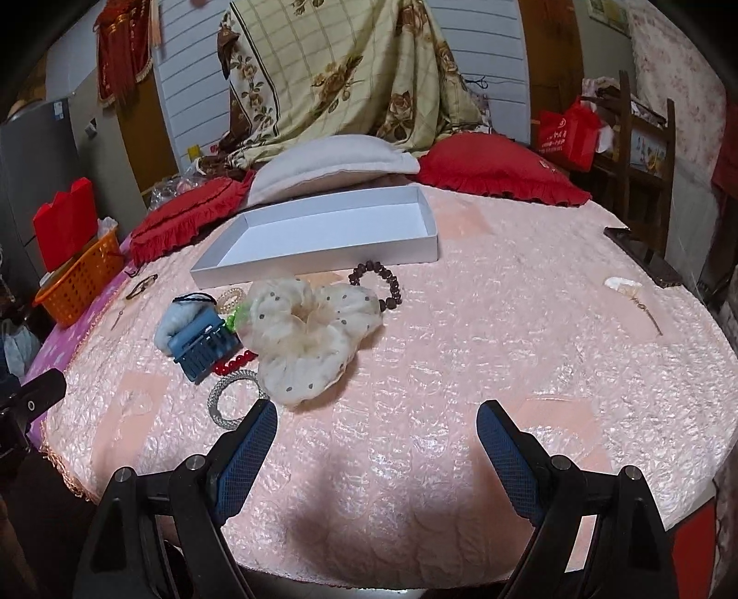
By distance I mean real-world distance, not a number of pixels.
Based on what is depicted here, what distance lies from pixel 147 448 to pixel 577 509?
0.29 m

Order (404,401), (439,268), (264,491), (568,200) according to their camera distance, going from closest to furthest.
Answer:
(264,491) → (404,401) → (439,268) → (568,200)

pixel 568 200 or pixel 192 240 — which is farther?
pixel 192 240

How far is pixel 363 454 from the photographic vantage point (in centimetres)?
16.9

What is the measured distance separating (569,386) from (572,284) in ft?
0.47

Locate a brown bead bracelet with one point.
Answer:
(386,286)

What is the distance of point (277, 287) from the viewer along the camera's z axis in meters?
0.23

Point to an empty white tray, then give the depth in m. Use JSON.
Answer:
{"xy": [323, 261], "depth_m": 0.321}

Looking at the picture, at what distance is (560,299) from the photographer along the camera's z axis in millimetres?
245

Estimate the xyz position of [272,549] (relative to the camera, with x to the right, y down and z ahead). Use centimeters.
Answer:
(-6.0, 13.4, 12.5)

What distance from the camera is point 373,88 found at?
72.5cm

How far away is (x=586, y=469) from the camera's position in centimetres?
12.9

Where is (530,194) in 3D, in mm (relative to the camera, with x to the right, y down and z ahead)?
(300, -250, 432)

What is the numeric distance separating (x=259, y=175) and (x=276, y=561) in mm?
677

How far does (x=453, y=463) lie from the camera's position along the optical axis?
15.6cm

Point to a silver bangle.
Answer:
(226, 393)

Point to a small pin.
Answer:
(633, 294)

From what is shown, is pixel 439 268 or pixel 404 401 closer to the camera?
pixel 404 401

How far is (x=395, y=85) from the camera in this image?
0.77 m

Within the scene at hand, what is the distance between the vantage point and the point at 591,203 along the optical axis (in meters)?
0.43

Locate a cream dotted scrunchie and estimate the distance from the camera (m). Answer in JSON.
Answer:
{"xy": [306, 332], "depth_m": 0.219}

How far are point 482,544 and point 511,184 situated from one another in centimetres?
55.9
